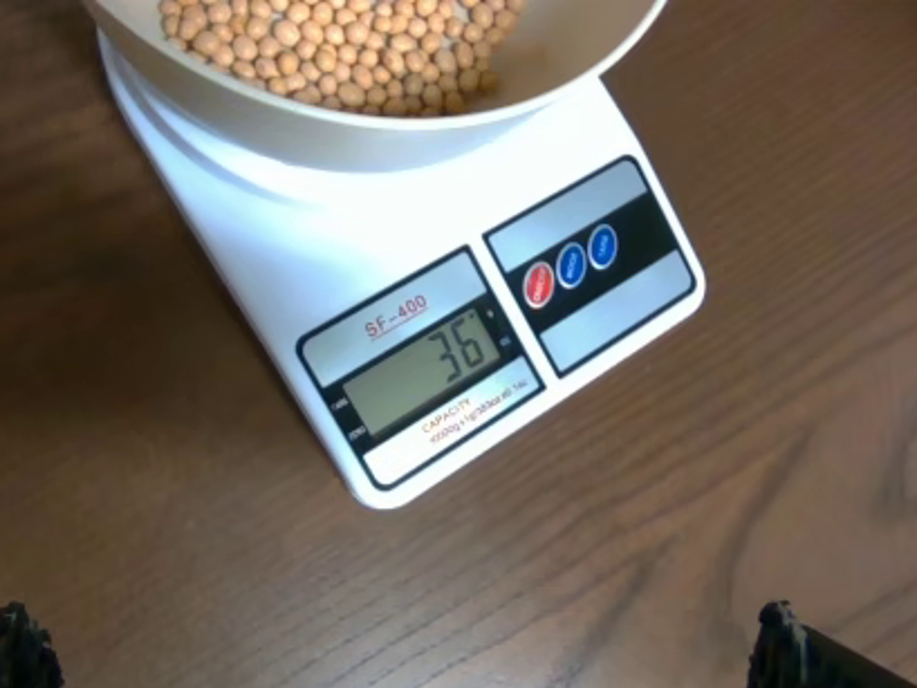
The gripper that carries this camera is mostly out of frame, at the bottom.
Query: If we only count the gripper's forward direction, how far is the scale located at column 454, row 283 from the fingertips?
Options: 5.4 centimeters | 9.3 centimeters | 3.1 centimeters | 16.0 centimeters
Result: 16.0 centimeters
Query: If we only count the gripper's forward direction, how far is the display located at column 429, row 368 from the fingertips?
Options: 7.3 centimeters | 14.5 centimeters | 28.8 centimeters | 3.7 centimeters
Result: 14.5 centimeters
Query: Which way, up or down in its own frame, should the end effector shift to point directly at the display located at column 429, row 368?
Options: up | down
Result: down
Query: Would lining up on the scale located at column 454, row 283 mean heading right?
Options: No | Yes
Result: Yes
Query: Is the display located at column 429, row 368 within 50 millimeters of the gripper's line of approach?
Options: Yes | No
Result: Yes
